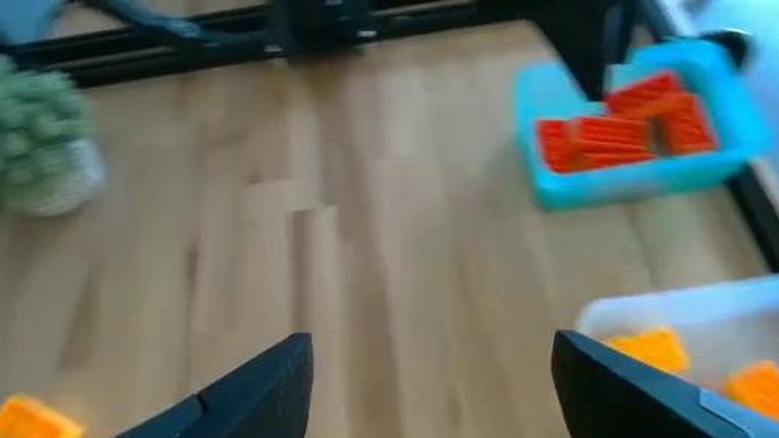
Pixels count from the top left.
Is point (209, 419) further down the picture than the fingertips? yes
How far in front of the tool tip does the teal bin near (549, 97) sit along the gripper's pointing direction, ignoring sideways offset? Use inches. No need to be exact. approx. 16 inches
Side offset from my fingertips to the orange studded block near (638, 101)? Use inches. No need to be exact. right by 9 inches
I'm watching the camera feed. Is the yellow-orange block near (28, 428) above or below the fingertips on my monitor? below
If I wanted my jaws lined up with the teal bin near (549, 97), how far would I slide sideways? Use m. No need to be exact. right by 0.14 metres
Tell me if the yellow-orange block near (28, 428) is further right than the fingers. no
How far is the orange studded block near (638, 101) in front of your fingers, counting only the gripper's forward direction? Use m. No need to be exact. approx. 0.38 metres
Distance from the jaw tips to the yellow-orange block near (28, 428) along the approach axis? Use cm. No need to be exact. approx. 21 centimetres
